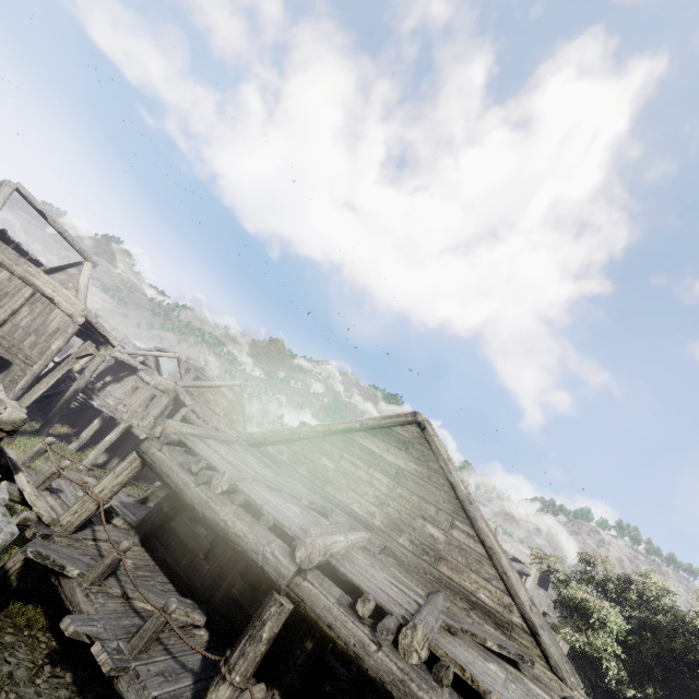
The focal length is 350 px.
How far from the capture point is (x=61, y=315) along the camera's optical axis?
16.5m

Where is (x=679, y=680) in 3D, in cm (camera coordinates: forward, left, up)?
(1254, -1185, -1189)

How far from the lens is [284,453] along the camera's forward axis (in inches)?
372

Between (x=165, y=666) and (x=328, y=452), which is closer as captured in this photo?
(x=165, y=666)

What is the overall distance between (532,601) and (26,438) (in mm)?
20287

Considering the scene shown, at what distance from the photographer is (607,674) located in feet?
43.5

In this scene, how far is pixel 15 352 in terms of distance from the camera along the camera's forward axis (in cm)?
1548

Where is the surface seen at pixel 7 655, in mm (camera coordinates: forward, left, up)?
(5746, 5629, -5037)

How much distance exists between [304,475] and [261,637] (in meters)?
4.10

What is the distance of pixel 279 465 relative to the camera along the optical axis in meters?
9.30

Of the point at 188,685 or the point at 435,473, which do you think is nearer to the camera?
the point at 188,685

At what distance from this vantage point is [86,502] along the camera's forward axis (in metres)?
6.96

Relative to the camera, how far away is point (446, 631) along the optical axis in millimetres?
5438

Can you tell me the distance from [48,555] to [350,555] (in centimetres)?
506

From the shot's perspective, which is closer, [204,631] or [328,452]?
[204,631]

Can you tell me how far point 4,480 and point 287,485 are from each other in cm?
623

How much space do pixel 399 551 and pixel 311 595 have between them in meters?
2.77

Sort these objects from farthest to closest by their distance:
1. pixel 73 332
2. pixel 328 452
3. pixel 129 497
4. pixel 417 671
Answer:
pixel 73 332
pixel 129 497
pixel 328 452
pixel 417 671

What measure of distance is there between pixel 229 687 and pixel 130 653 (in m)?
1.67

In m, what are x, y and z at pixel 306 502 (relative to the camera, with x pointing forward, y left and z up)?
(7.62, 0.94, -3.34)

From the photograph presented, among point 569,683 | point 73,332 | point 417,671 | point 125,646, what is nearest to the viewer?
point 417,671

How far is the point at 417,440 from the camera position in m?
8.58

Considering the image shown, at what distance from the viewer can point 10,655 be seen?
5785 millimetres
